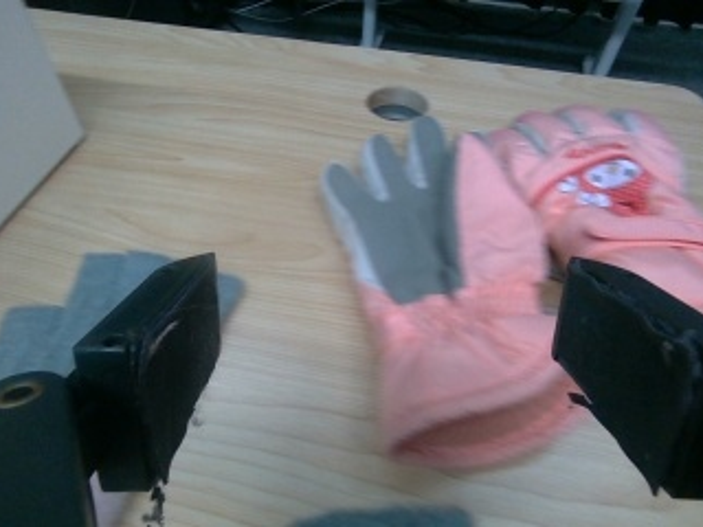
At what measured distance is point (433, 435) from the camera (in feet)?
0.632

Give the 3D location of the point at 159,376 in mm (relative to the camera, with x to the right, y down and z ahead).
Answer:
(-28, 17, 69)

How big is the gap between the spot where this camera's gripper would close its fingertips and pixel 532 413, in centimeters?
12.5

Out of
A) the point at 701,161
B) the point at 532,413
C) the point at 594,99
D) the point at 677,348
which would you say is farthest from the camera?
the point at 594,99

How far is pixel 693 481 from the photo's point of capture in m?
0.069

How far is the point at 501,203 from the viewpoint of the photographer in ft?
0.804

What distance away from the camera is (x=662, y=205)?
255mm

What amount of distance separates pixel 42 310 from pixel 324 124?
228 mm

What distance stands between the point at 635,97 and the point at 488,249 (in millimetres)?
274

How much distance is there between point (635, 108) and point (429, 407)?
0.345 m

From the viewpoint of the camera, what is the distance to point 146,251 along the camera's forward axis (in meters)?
0.278

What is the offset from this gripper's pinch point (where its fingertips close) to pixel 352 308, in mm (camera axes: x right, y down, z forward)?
(-6, 18, 146)

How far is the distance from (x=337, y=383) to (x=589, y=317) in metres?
0.161

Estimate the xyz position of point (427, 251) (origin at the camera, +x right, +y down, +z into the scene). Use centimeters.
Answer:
(3.8, -0.6, 23.9)

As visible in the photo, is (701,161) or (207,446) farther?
(701,161)

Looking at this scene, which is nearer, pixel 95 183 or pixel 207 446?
pixel 207 446

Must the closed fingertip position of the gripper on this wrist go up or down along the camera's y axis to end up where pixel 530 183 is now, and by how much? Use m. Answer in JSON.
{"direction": "up", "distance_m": 0.054}

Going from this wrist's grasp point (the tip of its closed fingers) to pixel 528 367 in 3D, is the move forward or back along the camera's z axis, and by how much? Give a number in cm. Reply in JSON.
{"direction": "forward", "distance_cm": 7.0}

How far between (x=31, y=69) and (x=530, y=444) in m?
0.343

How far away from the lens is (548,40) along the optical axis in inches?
67.80

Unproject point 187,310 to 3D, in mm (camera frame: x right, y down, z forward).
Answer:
(-27, 8, 79)

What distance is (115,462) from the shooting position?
67 mm

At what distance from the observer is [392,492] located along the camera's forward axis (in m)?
0.201

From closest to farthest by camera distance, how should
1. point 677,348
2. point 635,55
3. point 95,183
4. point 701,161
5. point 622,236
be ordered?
point 677,348 < point 622,236 < point 95,183 < point 701,161 < point 635,55

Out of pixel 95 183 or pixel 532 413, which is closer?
pixel 532 413

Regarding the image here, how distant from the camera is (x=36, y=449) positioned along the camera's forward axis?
0.051m

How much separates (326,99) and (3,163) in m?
0.229
